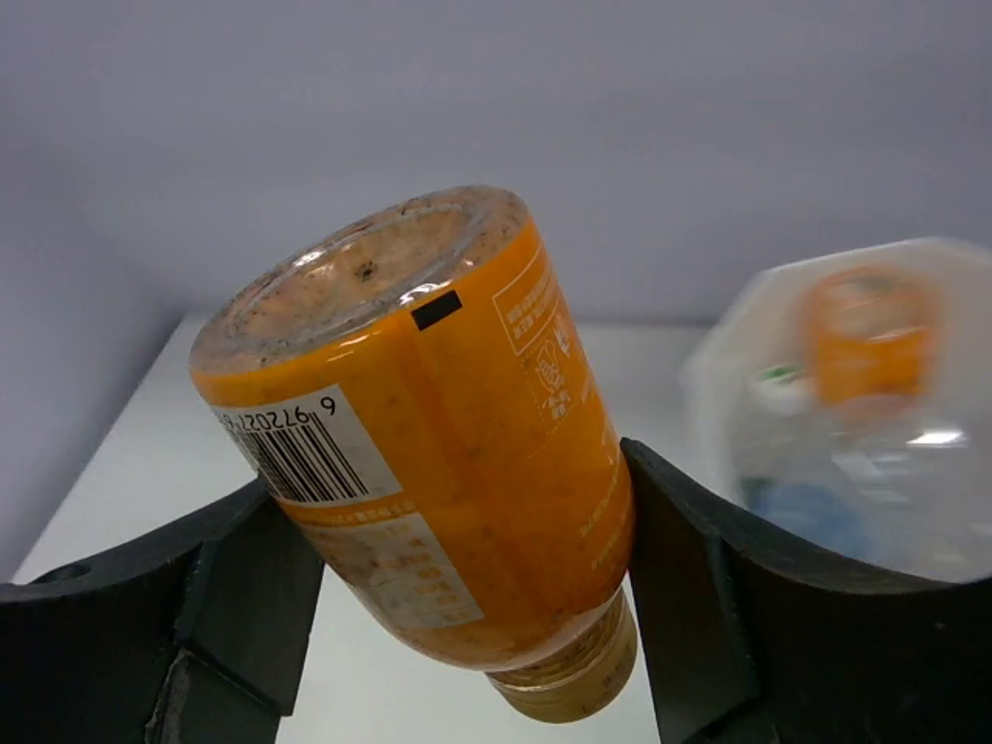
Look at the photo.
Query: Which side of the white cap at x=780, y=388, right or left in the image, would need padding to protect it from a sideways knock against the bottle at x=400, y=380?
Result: left
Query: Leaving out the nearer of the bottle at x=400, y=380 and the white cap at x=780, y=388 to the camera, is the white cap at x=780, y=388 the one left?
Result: yes
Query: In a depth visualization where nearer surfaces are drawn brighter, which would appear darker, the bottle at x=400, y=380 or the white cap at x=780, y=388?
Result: the white cap
